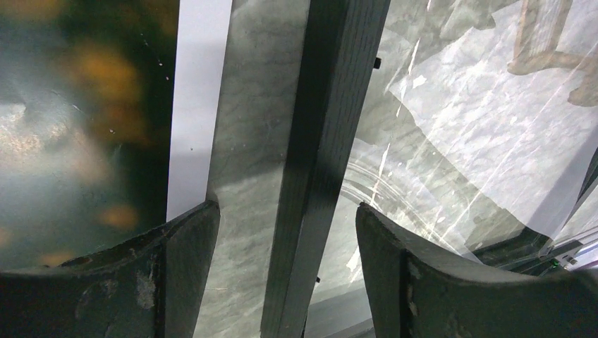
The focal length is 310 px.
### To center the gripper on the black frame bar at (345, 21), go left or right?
right

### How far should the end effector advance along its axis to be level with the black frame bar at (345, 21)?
0.9 inches

